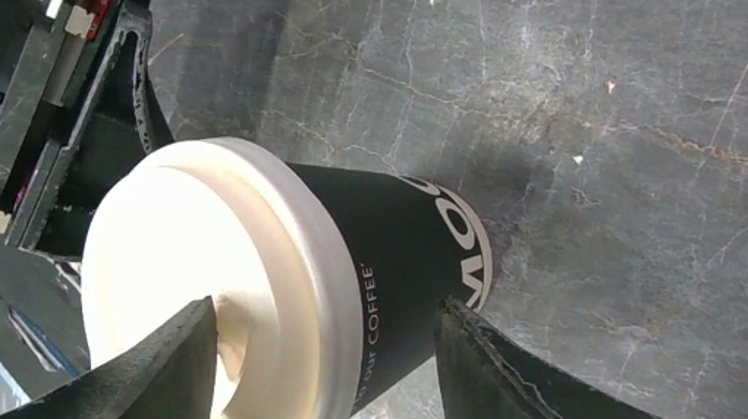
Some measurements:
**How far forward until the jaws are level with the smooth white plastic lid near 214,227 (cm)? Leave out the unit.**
0.8

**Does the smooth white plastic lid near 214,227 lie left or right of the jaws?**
left

